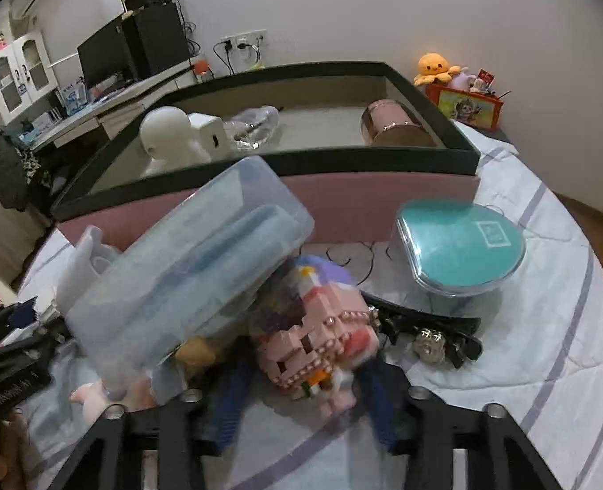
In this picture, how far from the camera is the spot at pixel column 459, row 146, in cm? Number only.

12.5

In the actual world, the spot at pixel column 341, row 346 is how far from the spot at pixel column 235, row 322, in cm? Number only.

4.3

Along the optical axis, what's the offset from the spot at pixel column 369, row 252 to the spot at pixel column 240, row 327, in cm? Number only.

-4.6

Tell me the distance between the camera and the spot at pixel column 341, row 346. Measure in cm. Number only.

8.4

